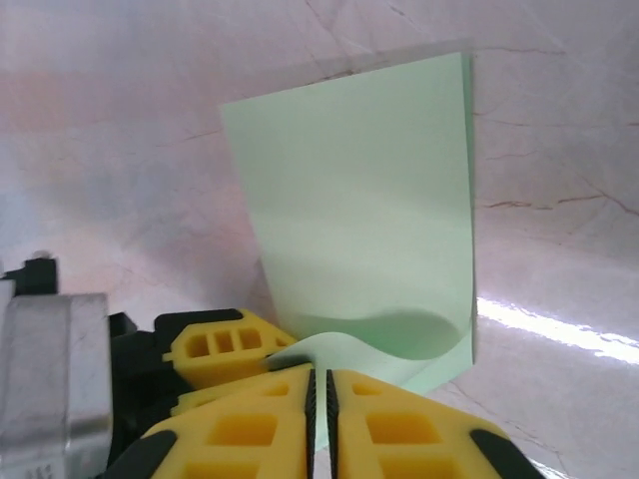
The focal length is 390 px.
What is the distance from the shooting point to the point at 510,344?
0.126 metres

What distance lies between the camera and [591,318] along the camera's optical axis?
0.109 m

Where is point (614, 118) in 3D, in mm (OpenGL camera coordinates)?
(71, 29, -92)

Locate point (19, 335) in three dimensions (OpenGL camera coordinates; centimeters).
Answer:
(-7.3, -2.4, -9.6)

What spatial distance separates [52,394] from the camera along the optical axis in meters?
0.094

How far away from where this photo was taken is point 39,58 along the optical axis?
0.917 feet

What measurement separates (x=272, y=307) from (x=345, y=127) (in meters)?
0.101

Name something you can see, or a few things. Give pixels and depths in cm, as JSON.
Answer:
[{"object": "sheet", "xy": [359, 210], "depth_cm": 14.6}]

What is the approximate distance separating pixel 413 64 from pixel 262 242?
105 mm

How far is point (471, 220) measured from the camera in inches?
4.77

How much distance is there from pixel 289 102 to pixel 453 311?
9.8cm

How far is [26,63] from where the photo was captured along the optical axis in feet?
0.972

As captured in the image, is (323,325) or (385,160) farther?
(323,325)

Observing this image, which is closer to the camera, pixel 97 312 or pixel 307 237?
pixel 97 312

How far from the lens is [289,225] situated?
17.2 centimetres

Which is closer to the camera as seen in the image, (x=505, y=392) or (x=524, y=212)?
(x=524, y=212)

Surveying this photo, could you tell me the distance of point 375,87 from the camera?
126 mm

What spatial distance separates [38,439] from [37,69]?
0.293 m
